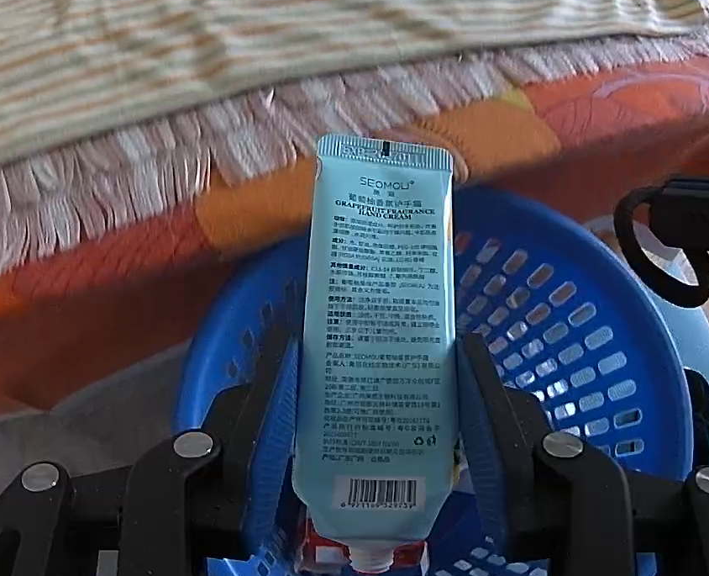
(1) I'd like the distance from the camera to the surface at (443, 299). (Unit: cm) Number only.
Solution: 12.1
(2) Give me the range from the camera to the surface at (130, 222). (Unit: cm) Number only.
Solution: 17.3
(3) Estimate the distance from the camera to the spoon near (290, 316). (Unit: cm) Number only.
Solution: not found
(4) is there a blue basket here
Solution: yep
